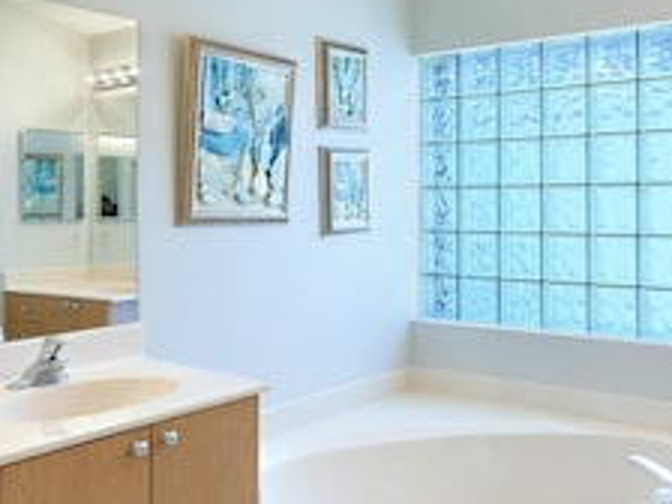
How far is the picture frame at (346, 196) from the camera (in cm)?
346.1
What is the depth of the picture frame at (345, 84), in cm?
345.4
